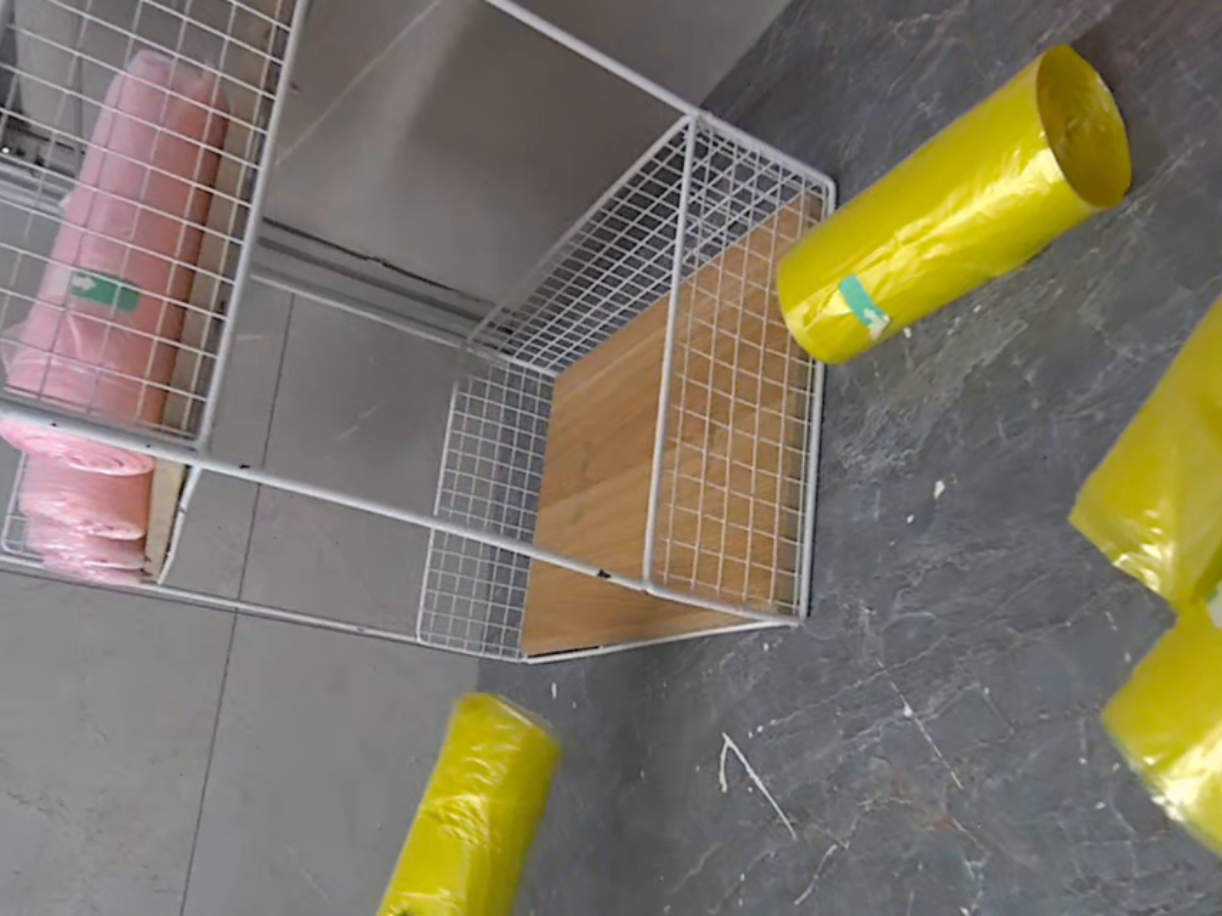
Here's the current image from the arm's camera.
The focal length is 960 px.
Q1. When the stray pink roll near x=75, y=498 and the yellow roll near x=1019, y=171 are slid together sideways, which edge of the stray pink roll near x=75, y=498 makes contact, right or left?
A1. right

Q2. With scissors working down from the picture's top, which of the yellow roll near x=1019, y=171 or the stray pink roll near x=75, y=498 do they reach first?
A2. the yellow roll

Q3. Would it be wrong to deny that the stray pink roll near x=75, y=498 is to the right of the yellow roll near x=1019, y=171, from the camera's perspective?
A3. no

